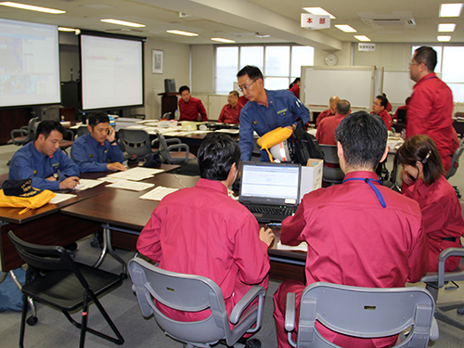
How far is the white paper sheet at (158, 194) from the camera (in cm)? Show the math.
Opposite edges: (139, 198), (178, 189)
Actual size ≈ 28.6 cm
Apparent size = √((178 − 139)² + (198 − 189)²) = 40 px
Focal length ≈ 370 px
Distance = focal length × actual size / apparent size = 370 × 28.6 / 40 = 264.6 cm
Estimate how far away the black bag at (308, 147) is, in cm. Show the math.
Opposite edges: (293, 131), (306, 164)
Actual size ≈ 24.0 cm
Apparent size = √((306 − 293)² + (164 − 131)²) = 35 px
Distance = focal length × actual size / apparent size = 370 × 24.0 / 35 = 253.7 cm
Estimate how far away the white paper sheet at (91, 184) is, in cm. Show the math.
Opposite edges: (74, 188), (104, 181)
Actual size ≈ 24.1 cm
Apparent size = √((104 − 74)² + (188 − 181)²) = 31 px
Distance = focal length × actual size / apparent size = 370 × 24.1 / 31 = 287.6 cm
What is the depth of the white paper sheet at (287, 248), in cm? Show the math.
Opposite edges: (277, 244), (307, 247)
Actual size ≈ 15.3 cm
Apparent size = √((307 − 277)² + (247 − 244)²) = 30 px
Distance = focal length × actual size / apparent size = 370 × 15.3 / 30 = 188.7 cm
